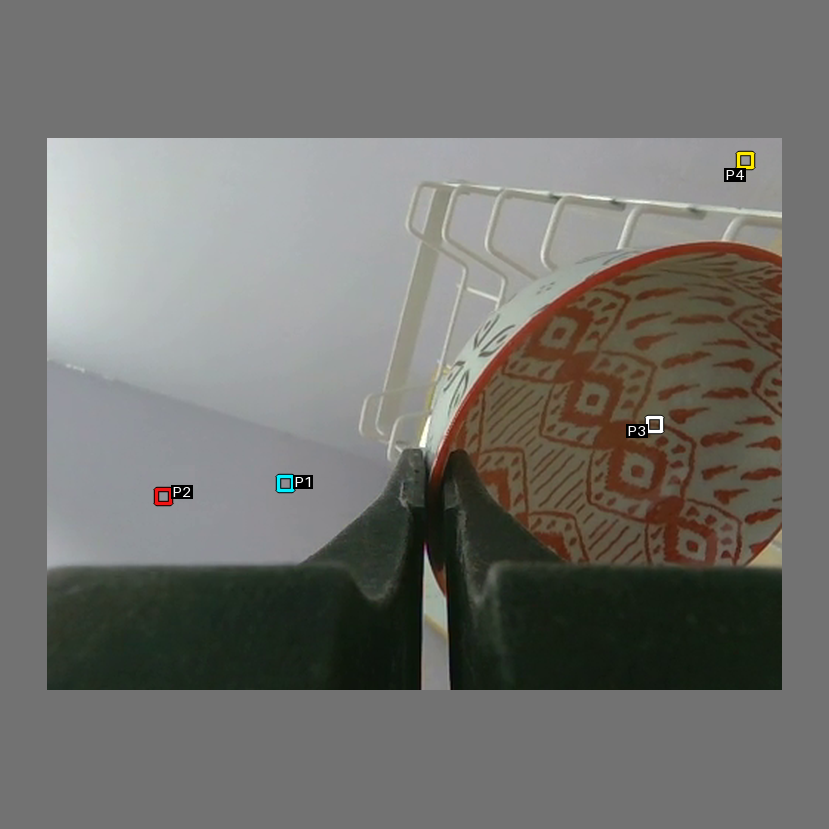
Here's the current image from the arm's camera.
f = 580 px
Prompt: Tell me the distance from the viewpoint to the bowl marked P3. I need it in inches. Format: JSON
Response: {"answer_in": 6.9}

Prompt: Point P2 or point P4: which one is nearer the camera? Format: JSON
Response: {"answer": "point P4"}

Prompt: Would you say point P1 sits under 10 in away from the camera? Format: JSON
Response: {"answer": false}

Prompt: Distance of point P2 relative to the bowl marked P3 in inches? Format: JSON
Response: {"answer_in": 28.0}

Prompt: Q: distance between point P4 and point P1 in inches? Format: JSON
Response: {"answer_in": 24.7}

